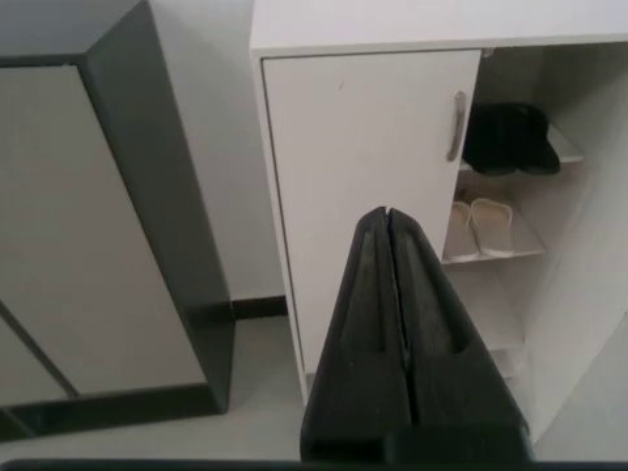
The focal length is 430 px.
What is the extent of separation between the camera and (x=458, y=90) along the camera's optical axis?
1.722 ft

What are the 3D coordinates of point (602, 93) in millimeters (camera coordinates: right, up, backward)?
(447, 221, -630)

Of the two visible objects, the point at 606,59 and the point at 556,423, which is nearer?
the point at 606,59

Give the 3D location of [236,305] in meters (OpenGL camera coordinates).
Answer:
(-0.209, -0.191, -1.182)

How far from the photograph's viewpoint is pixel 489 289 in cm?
104.5

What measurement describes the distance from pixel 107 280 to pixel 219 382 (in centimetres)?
39.7

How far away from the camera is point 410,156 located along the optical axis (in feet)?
1.905

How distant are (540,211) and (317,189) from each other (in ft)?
1.692

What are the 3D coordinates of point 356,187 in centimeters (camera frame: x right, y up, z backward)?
(6.0, 6.7, -60.6)

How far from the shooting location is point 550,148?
68.5 centimetres

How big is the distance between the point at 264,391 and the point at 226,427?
11.4 cm

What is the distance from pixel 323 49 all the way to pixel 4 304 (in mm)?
630

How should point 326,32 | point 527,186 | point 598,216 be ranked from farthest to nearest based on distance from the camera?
point 527,186, point 598,216, point 326,32

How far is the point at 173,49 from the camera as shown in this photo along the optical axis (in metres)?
0.759

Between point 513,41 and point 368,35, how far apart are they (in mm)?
169

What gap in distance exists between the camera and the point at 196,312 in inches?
32.56

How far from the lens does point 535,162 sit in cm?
66.6

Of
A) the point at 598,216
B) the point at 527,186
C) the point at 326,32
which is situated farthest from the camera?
the point at 527,186

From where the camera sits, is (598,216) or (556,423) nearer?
(598,216)

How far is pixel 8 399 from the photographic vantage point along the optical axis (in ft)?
2.927

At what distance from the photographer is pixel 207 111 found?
2.737 feet

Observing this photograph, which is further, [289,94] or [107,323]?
[107,323]

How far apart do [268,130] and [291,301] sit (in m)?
0.328
